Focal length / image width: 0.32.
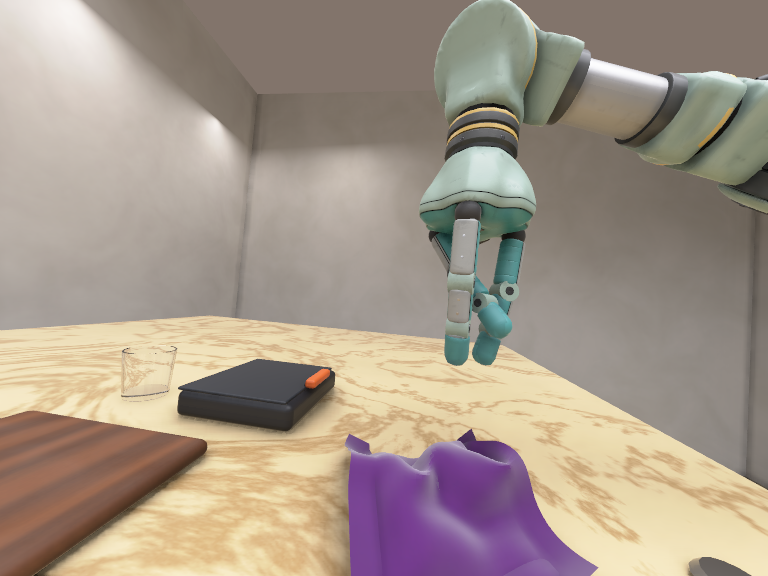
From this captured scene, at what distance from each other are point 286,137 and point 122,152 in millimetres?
1186

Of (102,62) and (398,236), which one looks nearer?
(102,62)

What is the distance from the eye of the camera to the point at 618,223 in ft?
6.248

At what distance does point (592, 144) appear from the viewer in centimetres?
195.0

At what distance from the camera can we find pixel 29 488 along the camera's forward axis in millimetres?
175

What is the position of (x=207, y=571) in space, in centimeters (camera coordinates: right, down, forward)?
(-9.5, 15.2, 14.8)

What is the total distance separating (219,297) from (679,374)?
10.574ft

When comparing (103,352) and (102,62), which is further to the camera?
(102,62)

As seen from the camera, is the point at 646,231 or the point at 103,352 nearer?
the point at 103,352

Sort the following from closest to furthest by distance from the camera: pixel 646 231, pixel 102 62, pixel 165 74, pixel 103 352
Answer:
pixel 103 352, pixel 102 62, pixel 165 74, pixel 646 231

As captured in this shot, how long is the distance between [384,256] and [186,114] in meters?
1.517

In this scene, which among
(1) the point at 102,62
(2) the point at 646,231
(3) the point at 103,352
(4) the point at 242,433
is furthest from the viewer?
(2) the point at 646,231

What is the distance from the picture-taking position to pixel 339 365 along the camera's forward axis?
0.595 m

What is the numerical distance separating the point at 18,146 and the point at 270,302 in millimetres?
1433

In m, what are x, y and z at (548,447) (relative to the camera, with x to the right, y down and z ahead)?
(0.187, 0.181, 0.313)

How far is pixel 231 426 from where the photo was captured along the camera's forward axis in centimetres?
30.1

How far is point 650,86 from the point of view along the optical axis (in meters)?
0.222

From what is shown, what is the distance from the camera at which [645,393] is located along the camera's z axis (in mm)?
1836

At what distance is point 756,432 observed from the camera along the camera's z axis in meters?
1.703

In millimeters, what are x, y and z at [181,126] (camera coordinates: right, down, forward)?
(-1210, -965, 1650)

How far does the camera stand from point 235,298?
2248 mm

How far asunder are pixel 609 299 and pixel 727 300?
0.697 m

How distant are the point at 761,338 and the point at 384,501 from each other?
110.90 inches
